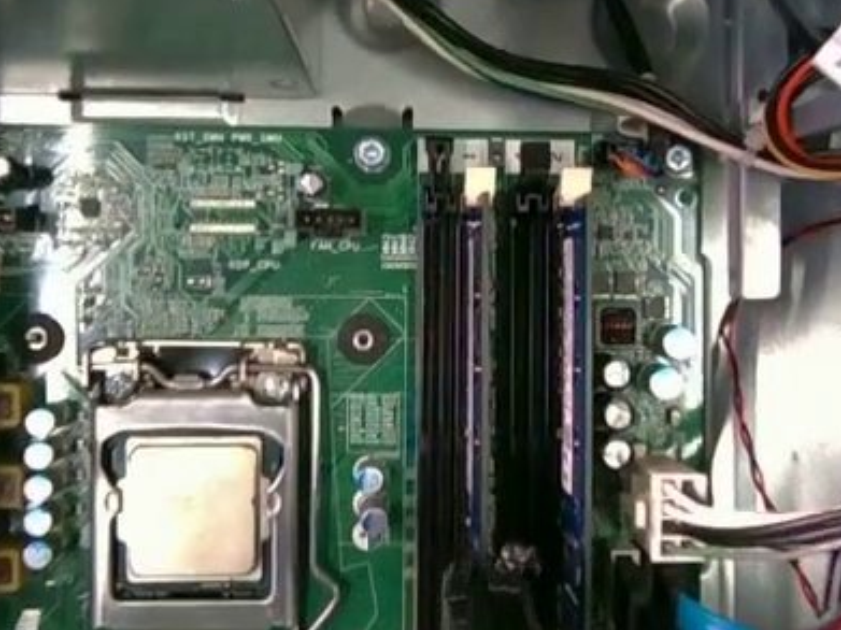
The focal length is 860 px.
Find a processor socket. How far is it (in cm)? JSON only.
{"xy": [192, 506], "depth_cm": 19.0}
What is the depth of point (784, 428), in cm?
21.7
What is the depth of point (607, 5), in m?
0.212
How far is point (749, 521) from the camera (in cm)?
16.4
